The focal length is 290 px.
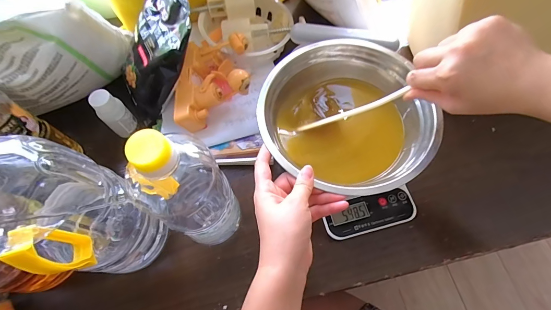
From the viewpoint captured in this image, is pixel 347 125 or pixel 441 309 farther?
pixel 441 309

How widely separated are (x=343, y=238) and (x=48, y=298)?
42.4 centimetres

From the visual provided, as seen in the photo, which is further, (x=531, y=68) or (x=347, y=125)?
(x=347, y=125)

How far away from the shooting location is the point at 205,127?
0.475 metres

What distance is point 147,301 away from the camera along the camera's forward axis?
0.397 m

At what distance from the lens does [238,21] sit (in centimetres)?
49.8

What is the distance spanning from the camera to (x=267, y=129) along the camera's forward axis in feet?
1.230

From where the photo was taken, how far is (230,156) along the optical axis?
1.512 feet

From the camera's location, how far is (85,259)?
0.972 ft

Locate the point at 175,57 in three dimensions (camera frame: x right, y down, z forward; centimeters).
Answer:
(-14.0, -13.5, 40.2)

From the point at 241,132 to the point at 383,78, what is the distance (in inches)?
9.31

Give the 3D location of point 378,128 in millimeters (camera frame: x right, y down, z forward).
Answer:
(160, -41, 451)

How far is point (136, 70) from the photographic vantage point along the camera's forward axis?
44.9 cm

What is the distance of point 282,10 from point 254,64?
113 mm

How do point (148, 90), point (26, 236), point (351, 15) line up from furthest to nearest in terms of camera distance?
point (351, 15) > point (148, 90) > point (26, 236)

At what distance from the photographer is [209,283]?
0.405 meters

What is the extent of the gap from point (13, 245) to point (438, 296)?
0.875 m

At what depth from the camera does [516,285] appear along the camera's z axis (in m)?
0.759

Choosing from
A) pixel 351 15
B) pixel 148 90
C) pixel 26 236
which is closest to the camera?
pixel 26 236

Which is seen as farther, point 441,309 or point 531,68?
point 441,309

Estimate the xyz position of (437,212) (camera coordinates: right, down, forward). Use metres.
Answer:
(0.246, 0.088, 0.439)

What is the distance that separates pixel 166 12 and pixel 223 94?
0.452 ft

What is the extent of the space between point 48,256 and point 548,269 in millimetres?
1090
